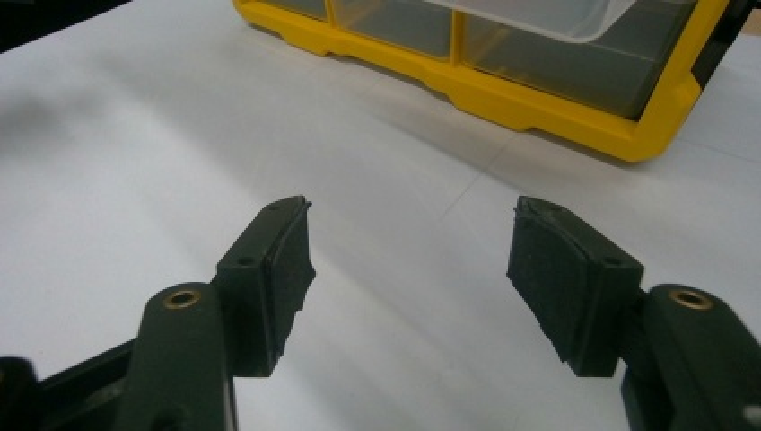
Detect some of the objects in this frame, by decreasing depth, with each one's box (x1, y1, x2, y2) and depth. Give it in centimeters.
1. yellow drawer organizer: [233, 0, 732, 162]; 20.7 cm
2. clear plastic container: [463, 0, 695, 119]; 20.3 cm

